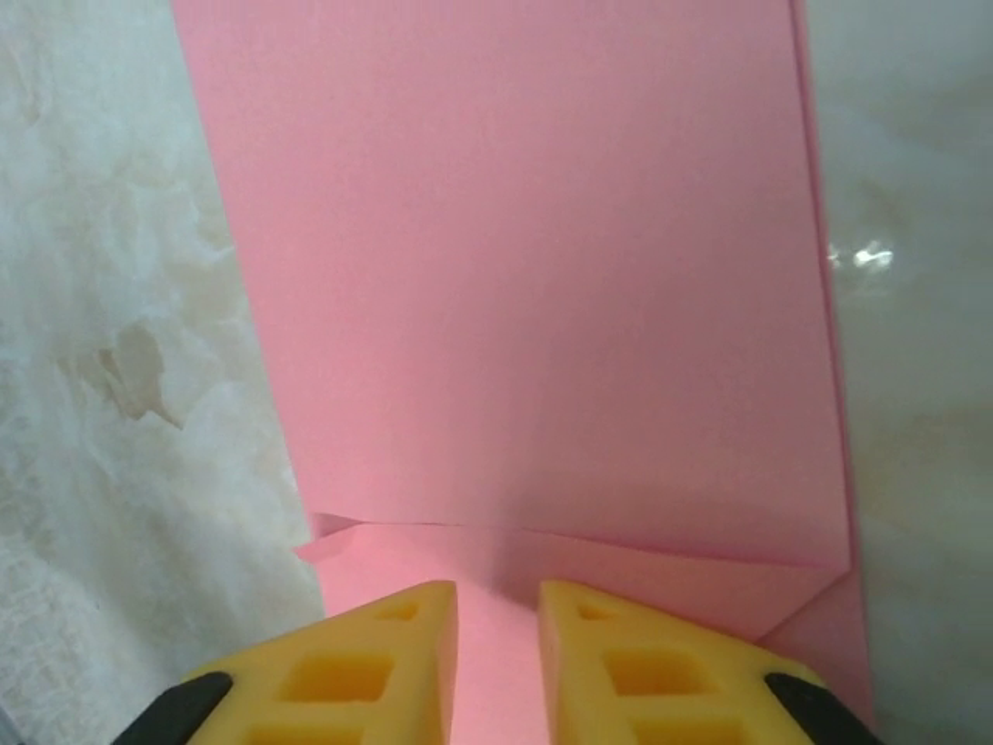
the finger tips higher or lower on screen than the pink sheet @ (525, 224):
lower
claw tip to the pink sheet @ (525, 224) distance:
5.7 cm
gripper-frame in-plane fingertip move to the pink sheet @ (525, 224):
0.3 cm right, 5.6 cm up
